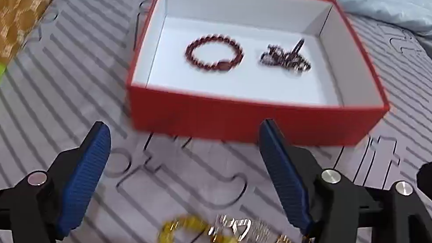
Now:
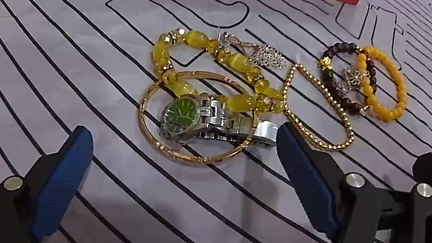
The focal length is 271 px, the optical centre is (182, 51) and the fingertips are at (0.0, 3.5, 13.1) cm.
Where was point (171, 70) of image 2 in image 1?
out of view
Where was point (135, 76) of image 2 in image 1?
out of view
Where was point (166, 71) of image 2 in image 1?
out of view
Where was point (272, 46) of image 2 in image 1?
[263, 219]
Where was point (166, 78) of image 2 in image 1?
out of view
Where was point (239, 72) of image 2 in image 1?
out of view
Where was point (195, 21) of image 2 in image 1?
[196, 204]
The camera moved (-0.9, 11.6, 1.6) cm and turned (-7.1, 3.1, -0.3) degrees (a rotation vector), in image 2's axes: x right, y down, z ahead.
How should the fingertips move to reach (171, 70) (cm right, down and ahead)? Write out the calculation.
Match in image 1: out of view, so can't triangulate
Depth ≈ 15.4 cm
Right of the camera = (x - centre x) · depth / focal length = (171 - 182) · 15.4 / 271 = -0.6 cm
Down from the camera = (y - centre y) · depth / focal length = (70 - 51) · 15.4 / 271 = 1.1 cm
From the fingertips = (right, down, depth) - fingertips = (-0.6, 1.1, 15.4) - (0.0, 3.5, 13.1) = (-0.6, -2.4, 2.3) cm
Between the fingers? no
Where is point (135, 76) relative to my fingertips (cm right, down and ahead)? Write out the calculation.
Match in image 1: out of view, so can't triangulate
Depth ≈ 15.3 cm
Right of the camera = (x - centre x) · depth / focal length = (135 - 182) · 15.3 / 271 = -2.7 cm
Down from the camera = (y - centre y) · depth / focal length = (76 - 51) · 15.3 / 271 = 1.4 cm
From the fingertips = (right, down, depth) - fingertips = (-2.7, 1.4, 15.3) - (0.0, 3.5, 13.1) = (-2.7, -2.1, 2.2) cm
Between the fingers? no
